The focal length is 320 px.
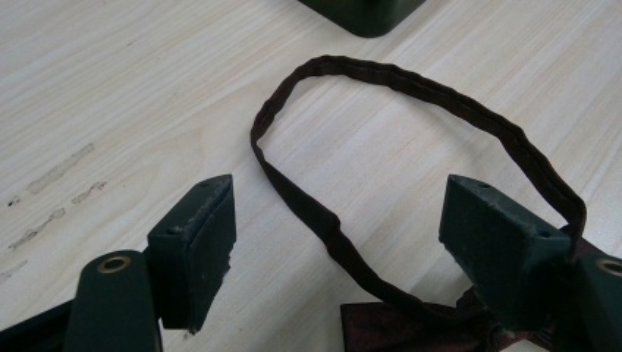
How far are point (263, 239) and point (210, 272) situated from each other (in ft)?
0.246

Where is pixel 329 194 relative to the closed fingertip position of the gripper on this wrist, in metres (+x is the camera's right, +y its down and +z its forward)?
(0.000, 0.002, 0.048)

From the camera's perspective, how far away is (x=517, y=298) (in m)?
0.070

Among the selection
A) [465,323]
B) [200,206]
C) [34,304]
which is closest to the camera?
[200,206]

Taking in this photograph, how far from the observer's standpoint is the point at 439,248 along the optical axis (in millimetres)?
149

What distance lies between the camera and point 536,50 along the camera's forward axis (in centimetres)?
19.8

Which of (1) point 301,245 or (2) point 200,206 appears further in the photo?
(1) point 301,245

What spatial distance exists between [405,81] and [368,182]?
2.68 inches

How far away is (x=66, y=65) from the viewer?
0.673 feet

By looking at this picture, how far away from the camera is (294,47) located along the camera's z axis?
205 millimetres

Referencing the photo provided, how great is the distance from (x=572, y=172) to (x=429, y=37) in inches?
4.48

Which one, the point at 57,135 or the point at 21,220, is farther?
the point at 57,135

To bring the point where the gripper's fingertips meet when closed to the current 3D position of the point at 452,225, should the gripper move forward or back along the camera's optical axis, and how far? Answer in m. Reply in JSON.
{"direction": "back", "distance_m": 0.018}

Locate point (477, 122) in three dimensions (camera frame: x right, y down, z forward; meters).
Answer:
(0.092, -0.030, 0.175)

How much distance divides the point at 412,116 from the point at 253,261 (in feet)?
0.382

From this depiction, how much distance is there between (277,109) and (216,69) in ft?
0.170

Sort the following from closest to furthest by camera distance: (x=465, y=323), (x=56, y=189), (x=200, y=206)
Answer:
(x=200, y=206) → (x=465, y=323) → (x=56, y=189)

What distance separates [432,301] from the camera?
0.140 meters

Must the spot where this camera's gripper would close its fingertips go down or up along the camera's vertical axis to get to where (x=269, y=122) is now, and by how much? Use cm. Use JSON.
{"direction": "up", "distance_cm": 3.8}

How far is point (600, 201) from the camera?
0.156 m

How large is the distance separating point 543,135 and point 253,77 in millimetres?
168

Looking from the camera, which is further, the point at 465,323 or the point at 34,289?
the point at 34,289

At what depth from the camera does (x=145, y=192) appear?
6.51 inches

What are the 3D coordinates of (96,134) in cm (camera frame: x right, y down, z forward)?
(-12.4, -2.4, 18.2)

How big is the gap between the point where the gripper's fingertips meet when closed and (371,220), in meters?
0.049

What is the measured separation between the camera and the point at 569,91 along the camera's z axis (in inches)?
7.23

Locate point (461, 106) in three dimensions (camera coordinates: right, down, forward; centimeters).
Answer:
(8.4, -3.9, 17.8)
